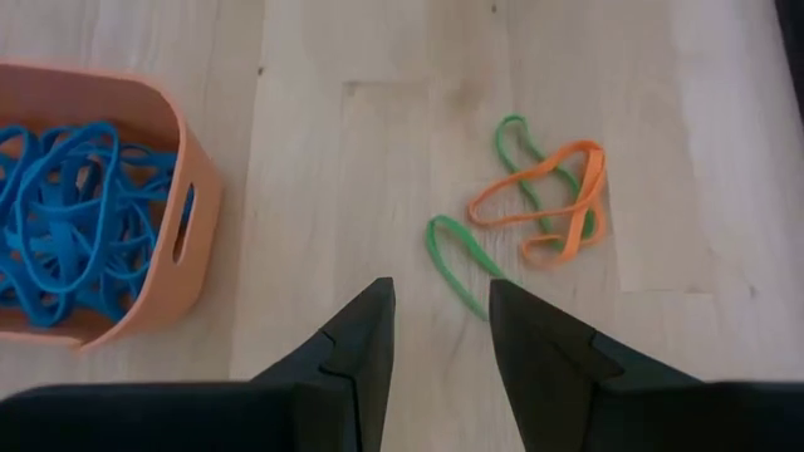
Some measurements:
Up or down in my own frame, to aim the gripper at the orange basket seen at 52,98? Up.
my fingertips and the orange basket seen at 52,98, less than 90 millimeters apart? No.
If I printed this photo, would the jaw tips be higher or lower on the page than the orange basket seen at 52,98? Lower.
